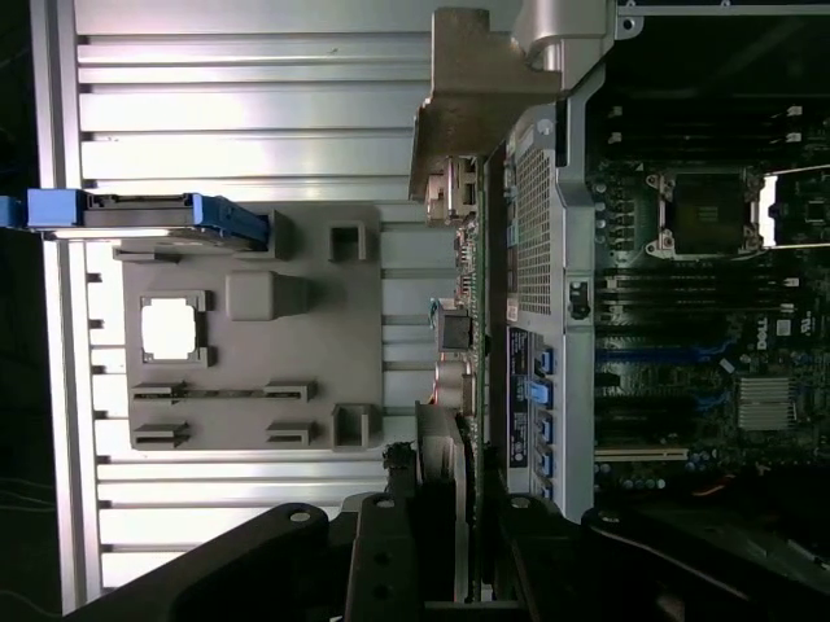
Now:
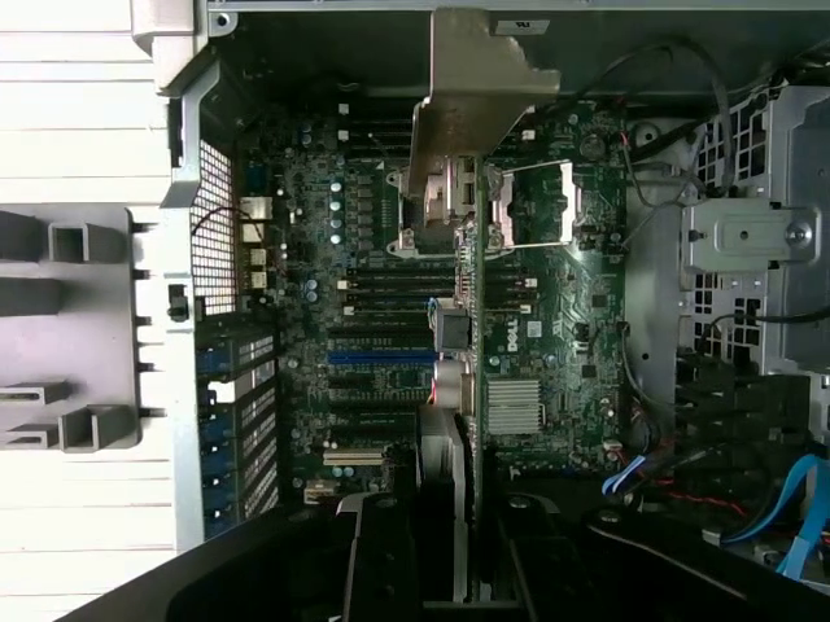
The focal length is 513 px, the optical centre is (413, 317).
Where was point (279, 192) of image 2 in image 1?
hidden
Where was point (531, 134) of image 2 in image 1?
[797, 136]
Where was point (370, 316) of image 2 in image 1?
[623, 315]
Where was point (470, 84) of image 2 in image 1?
moved
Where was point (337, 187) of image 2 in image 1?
[603, 188]
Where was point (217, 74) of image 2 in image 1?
[602, 77]
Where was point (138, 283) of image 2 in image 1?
[386, 282]
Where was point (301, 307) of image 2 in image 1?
hidden
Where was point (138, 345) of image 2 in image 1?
[383, 344]
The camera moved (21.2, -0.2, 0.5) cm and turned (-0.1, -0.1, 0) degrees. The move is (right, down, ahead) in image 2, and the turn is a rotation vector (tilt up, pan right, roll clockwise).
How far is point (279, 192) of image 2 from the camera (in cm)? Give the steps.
Same point in image 1: hidden, so can't triangulate
Depth: about 39.7 cm
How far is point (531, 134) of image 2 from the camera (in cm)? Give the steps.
Same point in image 1: (797, 136)
Lens distortion: small
With the camera's turn undone = (797, 136) rotated by (0.1, 0.1, 0) degrees = (799, 135)
Shift in x = 799 - 531 = 268 px
Pixels from centre = 799 - 413 = 386 px
Depth = (focal length * move right - pixels from centre * move ahead) / shift = (513 * 21.2 - 386 * 0.5) / 268 = (10875.6 - 193) / 268 = 10682.6 / 268 = 39.9 cm
